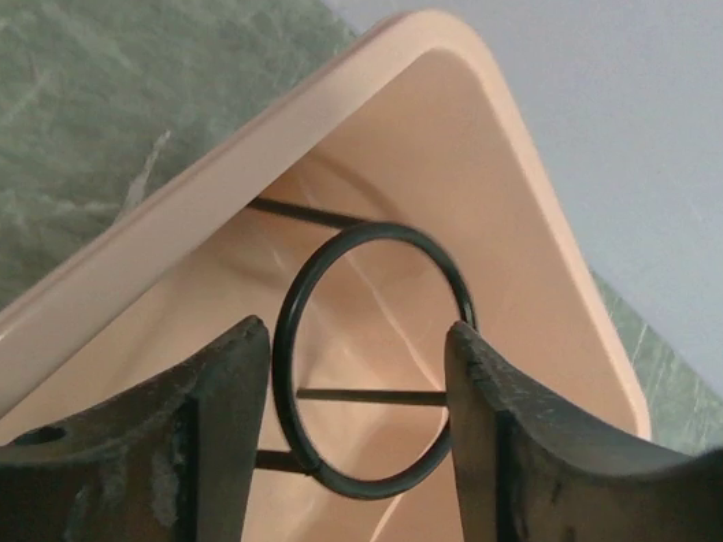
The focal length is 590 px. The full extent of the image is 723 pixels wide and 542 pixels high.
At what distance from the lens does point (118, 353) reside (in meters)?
0.247

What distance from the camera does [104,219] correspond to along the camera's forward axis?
0.808ft

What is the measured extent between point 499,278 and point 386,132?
0.241 feet

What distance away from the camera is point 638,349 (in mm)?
577

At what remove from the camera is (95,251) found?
0.373ft

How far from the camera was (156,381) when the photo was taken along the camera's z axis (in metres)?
0.103

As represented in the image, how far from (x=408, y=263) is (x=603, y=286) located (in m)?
0.344

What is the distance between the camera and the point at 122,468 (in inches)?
2.66

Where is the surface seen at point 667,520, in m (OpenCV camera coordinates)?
(0.022, 0.018, 0.043)

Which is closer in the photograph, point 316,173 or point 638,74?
point 316,173

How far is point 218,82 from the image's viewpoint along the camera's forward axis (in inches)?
11.15

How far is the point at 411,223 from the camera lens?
0.235m

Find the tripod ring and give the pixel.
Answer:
[373, 226]

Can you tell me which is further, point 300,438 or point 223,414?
point 300,438

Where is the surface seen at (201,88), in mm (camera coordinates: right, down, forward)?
(-75, -86, 277)

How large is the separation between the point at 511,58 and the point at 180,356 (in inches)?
9.32

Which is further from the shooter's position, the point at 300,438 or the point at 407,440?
the point at 407,440

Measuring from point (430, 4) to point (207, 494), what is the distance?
0.934 feet
